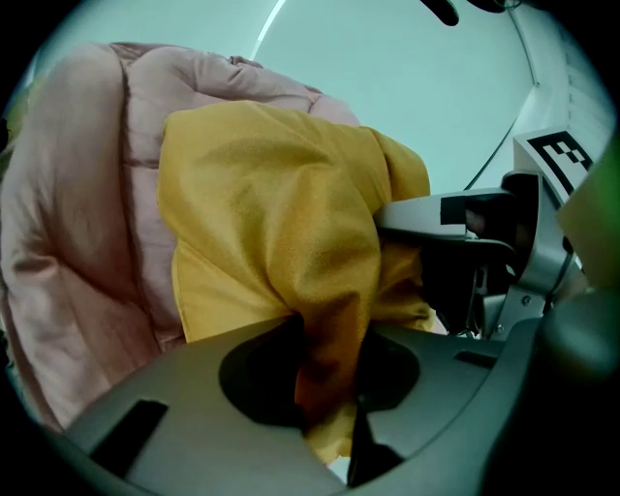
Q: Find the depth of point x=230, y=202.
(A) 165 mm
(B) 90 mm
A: (B) 90 mm
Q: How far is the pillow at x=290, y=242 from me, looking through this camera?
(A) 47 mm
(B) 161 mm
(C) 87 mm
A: (C) 87 mm
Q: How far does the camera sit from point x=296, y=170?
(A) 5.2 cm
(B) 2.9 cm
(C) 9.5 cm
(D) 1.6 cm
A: (C) 9.5 cm
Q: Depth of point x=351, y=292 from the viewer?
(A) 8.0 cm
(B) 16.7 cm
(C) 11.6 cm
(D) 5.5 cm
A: (A) 8.0 cm
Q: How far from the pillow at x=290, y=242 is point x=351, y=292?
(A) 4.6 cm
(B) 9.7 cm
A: (A) 4.6 cm
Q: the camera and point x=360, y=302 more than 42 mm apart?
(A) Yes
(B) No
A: (A) Yes
